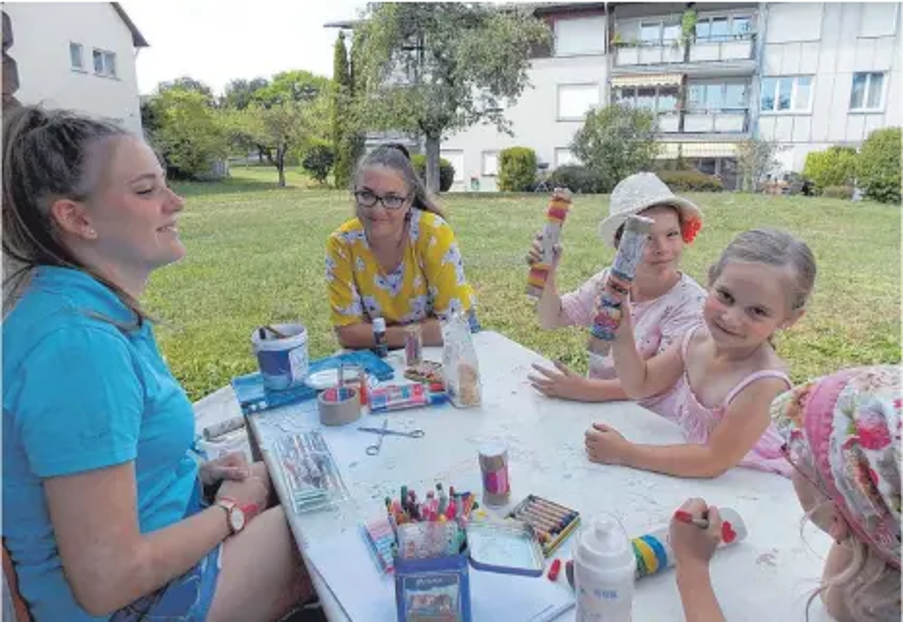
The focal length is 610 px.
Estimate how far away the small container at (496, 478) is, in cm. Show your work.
Edges: (491, 440), (497, 508)
Real span ≈ 15.2 cm
Apparent span = √((497 - 491)² + (508 - 440)²) = 68 px
Distance = focal length × real span / apparent span = 610 × 15.2 / 68 = 136.4 cm
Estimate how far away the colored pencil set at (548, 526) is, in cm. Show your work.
Edges: (526, 496), (565, 539)
Real span ≈ 12.4 cm
Apparent span = √((565 - 526)² + (539 - 496)²) = 58 px
Distance = focal length × real span / apparent span = 610 × 12.4 / 58 = 130.4 cm
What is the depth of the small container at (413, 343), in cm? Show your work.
Edges: (413, 324), (413, 366)
Real span ≈ 15.7 cm
Apparent span = 366 - 324 = 42 px
Distance = focal length × real span / apparent span = 610 × 15.7 / 42 = 228.0 cm
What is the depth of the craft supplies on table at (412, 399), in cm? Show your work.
Edges: (367, 404), (445, 393)
Real span ≈ 24.4 cm
Apparent span = √((445 - 367)² + (404 - 393)²) = 79 px
Distance = focal length × real span / apparent span = 610 × 24.4 / 79 = 188.4 cm
